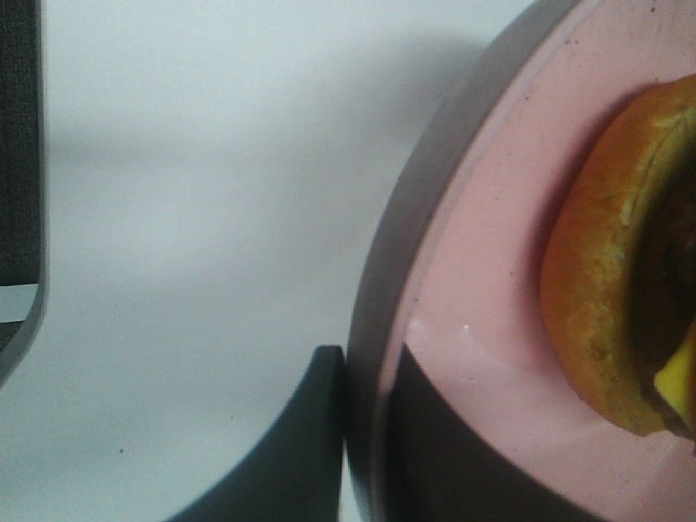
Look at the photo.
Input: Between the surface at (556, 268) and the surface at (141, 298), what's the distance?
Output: About 5.4 inches, straight-line.
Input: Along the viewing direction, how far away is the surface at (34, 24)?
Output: That's 6.0 inches.
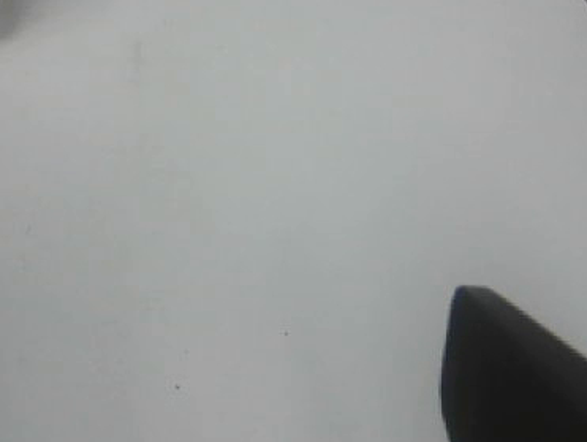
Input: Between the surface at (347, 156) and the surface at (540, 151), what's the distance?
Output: About 4.3 inches, straight-line.
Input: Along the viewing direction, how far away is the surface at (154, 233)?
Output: That's 16.6 inches.
